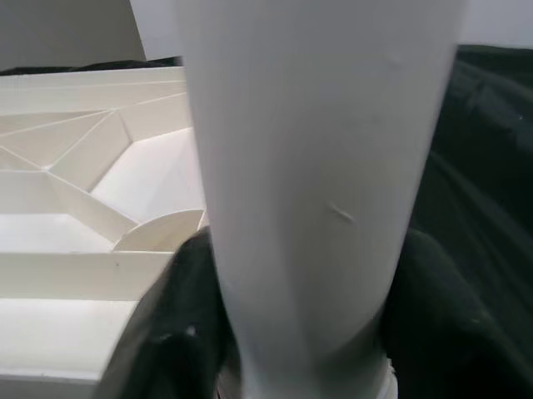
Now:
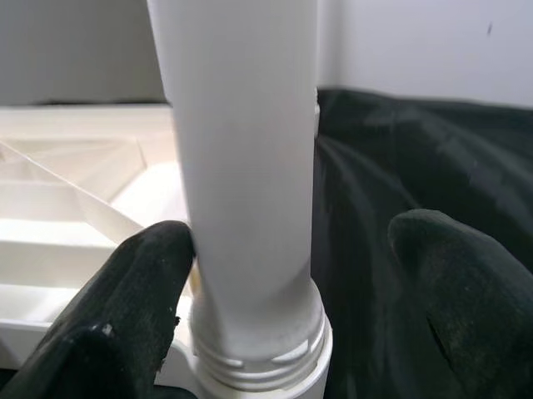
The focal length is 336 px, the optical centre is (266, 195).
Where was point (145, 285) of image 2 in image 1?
on the gripper
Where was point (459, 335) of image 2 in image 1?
on the gripper
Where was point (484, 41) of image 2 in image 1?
out of view
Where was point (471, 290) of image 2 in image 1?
on the gripper
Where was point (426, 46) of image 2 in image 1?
out of view
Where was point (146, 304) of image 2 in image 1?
on the gripper
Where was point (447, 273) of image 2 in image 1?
on the gripper
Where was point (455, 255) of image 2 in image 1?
on the gripper
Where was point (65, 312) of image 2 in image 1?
on the gripper
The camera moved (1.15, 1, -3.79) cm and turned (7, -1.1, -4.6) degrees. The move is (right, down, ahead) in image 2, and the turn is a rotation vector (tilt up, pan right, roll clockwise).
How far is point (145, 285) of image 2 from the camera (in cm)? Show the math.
Match in image 1: it moves with the camera, so can't triangulate
Depth by eye ≈ 6.7 cm
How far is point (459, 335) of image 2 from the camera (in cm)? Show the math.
Match in image 1: it moves with the camera, so can't triangulate
Depth by eye ≈ 6.8 cm
